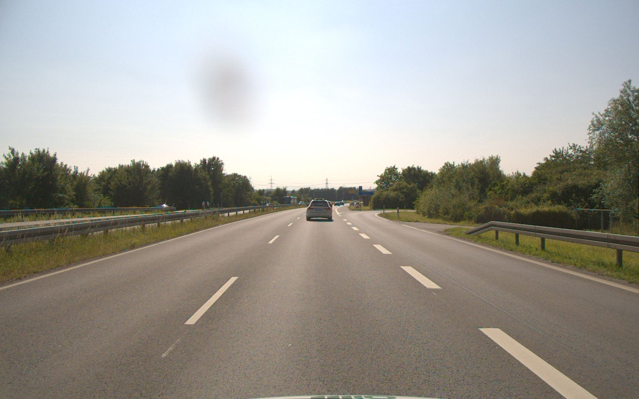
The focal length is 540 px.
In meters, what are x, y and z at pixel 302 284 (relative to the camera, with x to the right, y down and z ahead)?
(-0.40, 1.51, 9.70)

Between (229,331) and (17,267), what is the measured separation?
6.79 metres

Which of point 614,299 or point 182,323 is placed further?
point 614,299

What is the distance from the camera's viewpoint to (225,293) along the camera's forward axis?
8.76 meters

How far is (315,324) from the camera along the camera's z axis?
6.57m

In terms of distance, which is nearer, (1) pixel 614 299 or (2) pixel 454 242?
(1) pixel 614 299

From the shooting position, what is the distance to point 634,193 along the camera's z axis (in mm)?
31492

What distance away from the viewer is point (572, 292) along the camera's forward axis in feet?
30.8

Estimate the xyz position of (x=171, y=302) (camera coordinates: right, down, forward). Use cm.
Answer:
(-229, 151, 803)

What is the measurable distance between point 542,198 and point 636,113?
44.6ft

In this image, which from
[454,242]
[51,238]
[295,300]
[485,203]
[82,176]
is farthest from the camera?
[82,176]

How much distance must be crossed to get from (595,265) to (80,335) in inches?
440

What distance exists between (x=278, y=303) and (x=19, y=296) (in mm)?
4016

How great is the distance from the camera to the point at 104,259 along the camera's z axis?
13.2 m

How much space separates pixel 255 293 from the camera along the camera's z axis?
874 cm

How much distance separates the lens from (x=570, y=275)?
1130 cm

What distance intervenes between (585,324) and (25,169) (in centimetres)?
4811

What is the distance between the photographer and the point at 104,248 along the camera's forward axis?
597 inches

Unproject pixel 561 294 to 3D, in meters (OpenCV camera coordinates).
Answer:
(3.91, 1.55, 8.86)

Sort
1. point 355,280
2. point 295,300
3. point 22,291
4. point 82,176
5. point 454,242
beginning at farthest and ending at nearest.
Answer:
1. point 82,176
2. point 454,242
3. point 355,280
4. point 22,291
5. point 295,300

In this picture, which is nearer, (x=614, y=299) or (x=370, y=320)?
(x=370, y=320)

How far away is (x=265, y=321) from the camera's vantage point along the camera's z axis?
22.1 ft

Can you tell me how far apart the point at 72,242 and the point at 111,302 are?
24.0 ft
